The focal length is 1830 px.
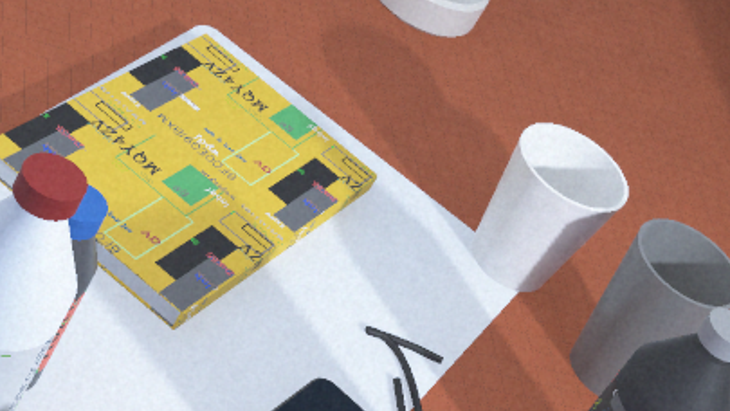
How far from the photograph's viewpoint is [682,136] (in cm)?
153.0

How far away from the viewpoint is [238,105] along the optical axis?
125.3 centimetres

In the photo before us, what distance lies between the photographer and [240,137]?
1228 mm

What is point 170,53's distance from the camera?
126.0 centimetres

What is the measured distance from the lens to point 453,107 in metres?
1.401

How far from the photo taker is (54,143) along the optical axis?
3.743ft

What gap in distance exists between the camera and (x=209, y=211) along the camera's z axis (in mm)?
1160

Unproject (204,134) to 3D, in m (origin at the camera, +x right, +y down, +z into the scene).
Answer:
(-0.104, -0.047, 1.213)

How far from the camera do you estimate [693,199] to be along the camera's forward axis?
1465 millimetres

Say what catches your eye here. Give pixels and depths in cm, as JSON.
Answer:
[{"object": "cup", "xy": [538, 215], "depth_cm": 121.7}, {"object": "book", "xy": [191, 173], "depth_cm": 117.8}]
